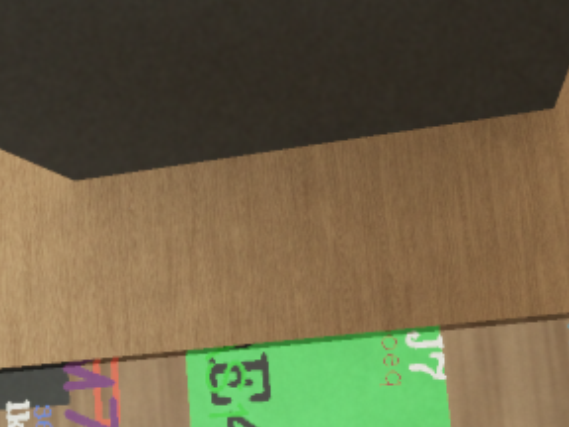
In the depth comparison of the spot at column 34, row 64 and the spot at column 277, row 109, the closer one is the spot at column 34, row 64.
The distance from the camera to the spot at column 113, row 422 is 11 inches.
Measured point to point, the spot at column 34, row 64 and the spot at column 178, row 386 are 21 inches apart.
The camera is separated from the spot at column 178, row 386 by 10 inches.
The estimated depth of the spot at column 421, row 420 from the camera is 10 inches.
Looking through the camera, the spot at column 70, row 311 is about 44 inches away.
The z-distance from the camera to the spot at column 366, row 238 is 41 inches.
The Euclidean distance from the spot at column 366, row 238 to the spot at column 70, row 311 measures 18 inches.
